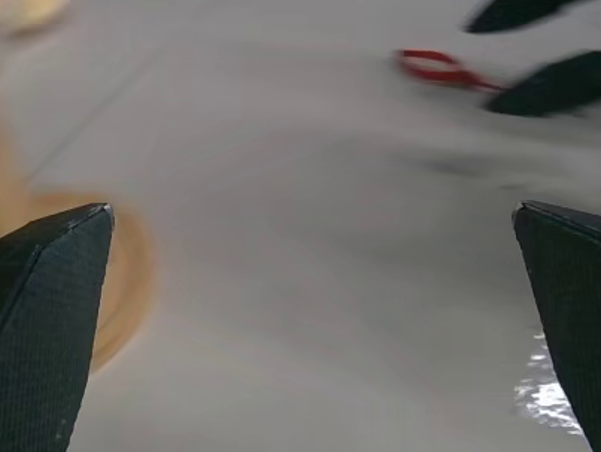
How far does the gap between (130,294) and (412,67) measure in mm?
284

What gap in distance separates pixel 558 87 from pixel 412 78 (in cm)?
17.8

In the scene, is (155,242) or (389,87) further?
(389,87)

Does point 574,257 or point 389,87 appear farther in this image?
point 389,87

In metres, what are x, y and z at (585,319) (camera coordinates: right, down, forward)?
(0.039, 0.013, 0.083)

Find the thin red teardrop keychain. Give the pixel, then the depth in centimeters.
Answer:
(439,66), 45.7 centimeters

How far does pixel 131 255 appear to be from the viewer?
309 mm

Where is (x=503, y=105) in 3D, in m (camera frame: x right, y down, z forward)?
(0.102, -0.062, 0.300)

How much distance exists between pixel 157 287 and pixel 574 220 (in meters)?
0.24

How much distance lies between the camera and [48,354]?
72 millimetres

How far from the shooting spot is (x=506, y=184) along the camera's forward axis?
35.9cm

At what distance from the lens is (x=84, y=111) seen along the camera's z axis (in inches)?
16.45

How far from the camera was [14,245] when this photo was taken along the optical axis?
75 millimetres

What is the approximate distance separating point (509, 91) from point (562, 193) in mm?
90

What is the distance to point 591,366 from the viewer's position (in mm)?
82

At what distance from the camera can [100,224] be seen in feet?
0.31

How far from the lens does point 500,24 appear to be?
0.33 meters
